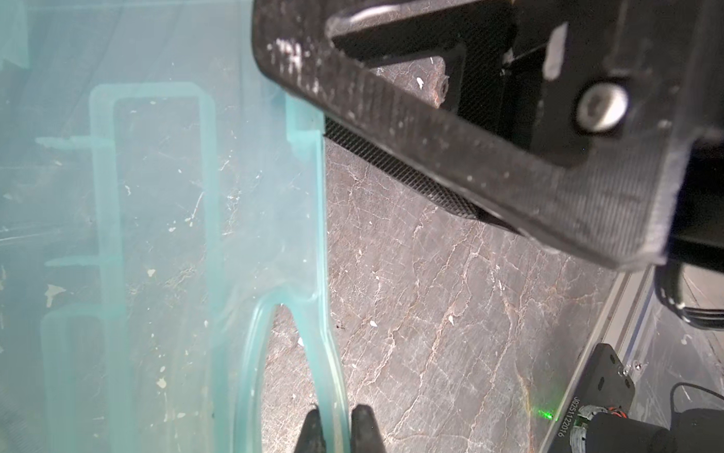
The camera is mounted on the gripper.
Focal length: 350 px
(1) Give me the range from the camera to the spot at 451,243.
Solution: 320 mm
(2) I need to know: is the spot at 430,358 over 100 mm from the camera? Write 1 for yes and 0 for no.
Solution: 1
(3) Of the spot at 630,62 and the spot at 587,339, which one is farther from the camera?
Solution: The spot at 587,339
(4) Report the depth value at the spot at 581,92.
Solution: 63 mm
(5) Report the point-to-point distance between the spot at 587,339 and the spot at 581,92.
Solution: 416 mm
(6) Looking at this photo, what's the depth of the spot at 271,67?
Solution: 66 mm
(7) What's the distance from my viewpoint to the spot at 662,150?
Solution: 58 mm
